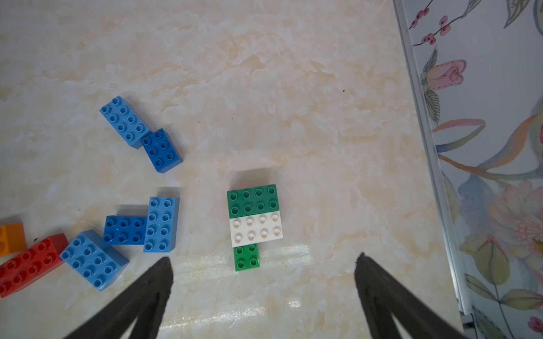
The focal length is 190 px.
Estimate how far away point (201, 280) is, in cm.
25.6
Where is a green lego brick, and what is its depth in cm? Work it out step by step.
Pixel: (255, 200)
Edge pixels: (228, 205), (277, 197)
Apparent span = sqrt((277 - 228)^2 + (205 - 197)^2) = 50 px
Physical span ≈ 6.3 cm
Depth = focal length * physical span / apparent span = 190 * 6.3 / 50 = 23.9 cm
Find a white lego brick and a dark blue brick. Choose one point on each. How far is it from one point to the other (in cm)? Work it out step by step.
White lego brick: at (255, 228), depth ≈ 23.8 cm
Dark blue brick: at (159, 147), depth ≈ 26.0 cm
Offset across the image ≈ 16.4 cm
Depth offset = 26.0 - 23.8 = 2.2 cm
Distance = sqrt(offset across the image^2 + depth offset^2) = sqrt(16.4^2 + 2.2^2) = 16.5 cm
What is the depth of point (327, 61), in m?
0.34
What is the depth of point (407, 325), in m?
0.07
